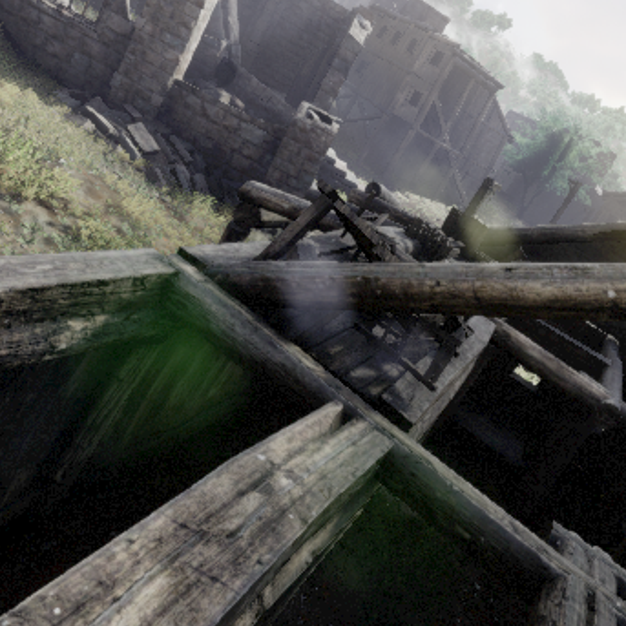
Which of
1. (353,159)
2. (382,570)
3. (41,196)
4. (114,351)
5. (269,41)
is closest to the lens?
(114,351)

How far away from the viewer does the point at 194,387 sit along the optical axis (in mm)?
8068

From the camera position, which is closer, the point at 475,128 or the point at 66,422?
the point at 66,422

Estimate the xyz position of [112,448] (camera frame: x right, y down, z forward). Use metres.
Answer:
(-2.23, 1.51, 7.42)

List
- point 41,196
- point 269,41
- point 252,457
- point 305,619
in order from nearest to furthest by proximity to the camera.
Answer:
point 252,457, point 305,619, point 41,196, point 269,41

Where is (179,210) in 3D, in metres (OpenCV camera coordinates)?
(-3.15, -2.56, 14.86)

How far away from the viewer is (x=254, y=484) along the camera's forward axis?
12.3ft

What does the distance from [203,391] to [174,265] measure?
3.21 m

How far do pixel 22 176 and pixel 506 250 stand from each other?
1002 centimetres

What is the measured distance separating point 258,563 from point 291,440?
114 centimetres

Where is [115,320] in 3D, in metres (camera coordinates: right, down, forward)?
(-1.61, 0.03, 5.31)

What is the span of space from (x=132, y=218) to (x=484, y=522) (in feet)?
35.5

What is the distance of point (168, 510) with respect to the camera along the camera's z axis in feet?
10.7

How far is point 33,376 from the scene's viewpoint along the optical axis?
17.3 ft

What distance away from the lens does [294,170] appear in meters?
17.6

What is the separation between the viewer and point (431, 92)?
1423 inches

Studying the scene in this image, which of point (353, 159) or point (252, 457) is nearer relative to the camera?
point (252, 457)

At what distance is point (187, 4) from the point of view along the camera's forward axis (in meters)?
15.7

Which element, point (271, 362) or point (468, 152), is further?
point (468, 152)

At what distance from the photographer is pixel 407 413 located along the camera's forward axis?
5.30m

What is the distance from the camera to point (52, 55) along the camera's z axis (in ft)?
55.2

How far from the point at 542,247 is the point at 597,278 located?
9.56 metres

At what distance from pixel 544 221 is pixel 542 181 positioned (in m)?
8.05
